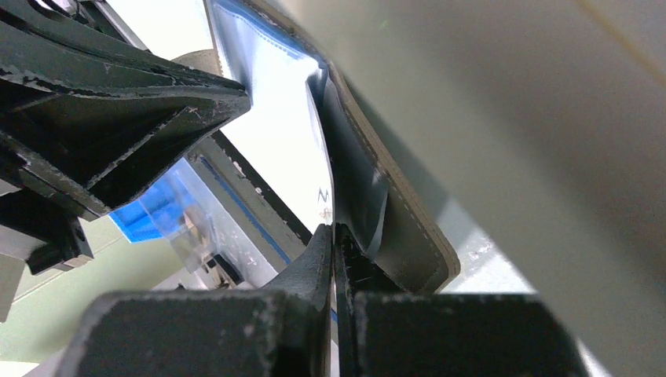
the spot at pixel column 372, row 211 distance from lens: 6 inches
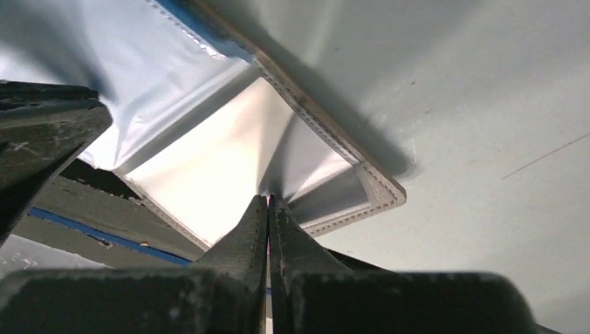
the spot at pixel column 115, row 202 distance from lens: 8 inches
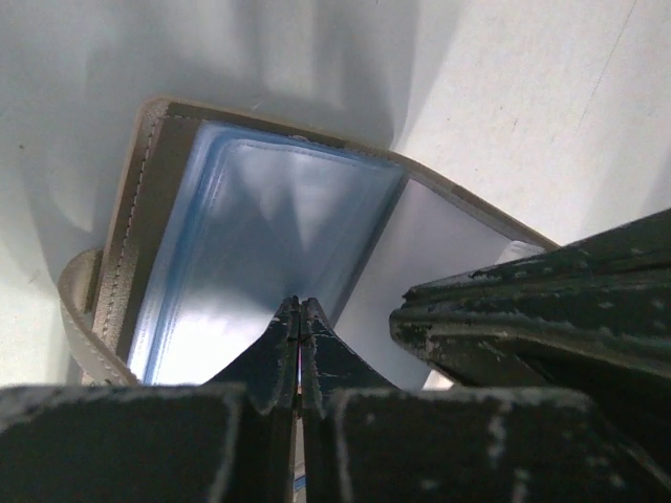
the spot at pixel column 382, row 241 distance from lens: 6 inches
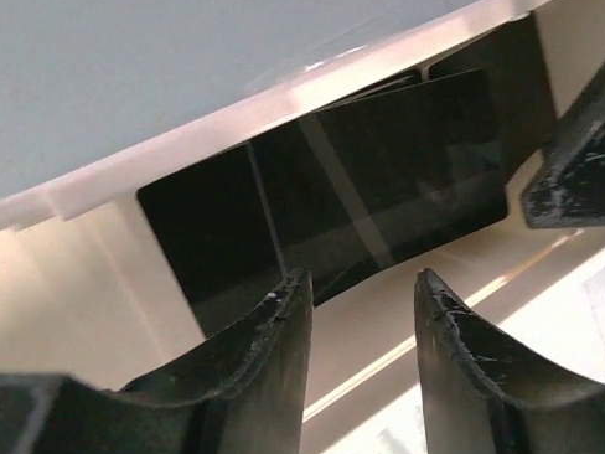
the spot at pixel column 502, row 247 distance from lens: 8 inches
